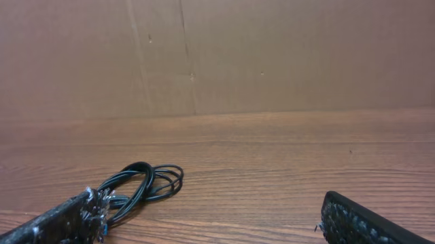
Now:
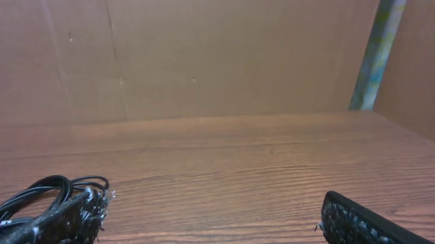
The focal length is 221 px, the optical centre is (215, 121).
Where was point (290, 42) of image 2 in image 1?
[376, 26]
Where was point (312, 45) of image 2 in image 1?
[406, 26]
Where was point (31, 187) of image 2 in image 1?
[123, 170]
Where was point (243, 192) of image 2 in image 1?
[319, 193]
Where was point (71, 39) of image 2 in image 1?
[150, 41]
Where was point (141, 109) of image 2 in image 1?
[209, 104]
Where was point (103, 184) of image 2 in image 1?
[179, 173]
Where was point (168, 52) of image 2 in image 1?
[236, 47]
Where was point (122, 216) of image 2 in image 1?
[197, 204]
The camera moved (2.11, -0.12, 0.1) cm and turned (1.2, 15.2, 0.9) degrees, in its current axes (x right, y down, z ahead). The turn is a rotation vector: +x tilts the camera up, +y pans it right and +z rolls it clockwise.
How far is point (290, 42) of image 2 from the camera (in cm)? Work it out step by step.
Same point in image 1: (376, 26)
Lens distortion: small
Without the rotation = (376, 26) rotated by (-1.2, -15.2, -0.9) degrees = (297, 42)
Shift in x = 297 - 290 = 7 px, too small to triangulate
Depth by eye ≈ 58.8 cm
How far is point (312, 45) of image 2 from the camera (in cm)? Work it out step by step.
Same point in image 1: (406, 26)
Lens distortion: small
Without the rotation = (406, 26) rotated by (-1.2, -15.2, -0.9) degrees = (319, 44)
Shift in x = 319 - 312 = 7 px, too small to triangulate
Depth by eye ≈ 59.7 cm
